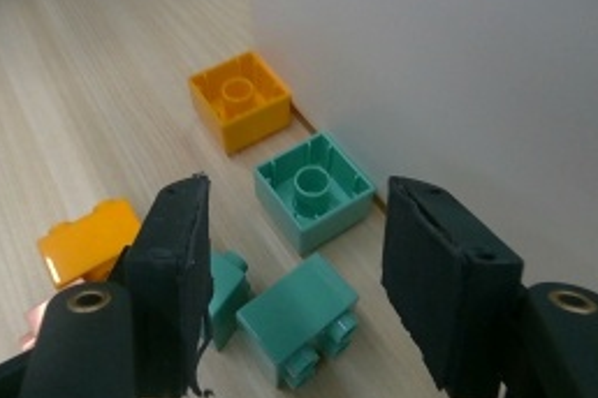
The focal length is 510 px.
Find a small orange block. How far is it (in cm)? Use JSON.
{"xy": [242, 96], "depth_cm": 21.3}
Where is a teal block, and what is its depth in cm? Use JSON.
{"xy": [314, 190], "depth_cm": 18.7}
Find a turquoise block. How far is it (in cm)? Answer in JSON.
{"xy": [228, 267], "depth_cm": 15.2}
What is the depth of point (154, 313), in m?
0.07
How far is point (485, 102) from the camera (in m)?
0.11
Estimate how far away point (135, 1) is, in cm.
27.8
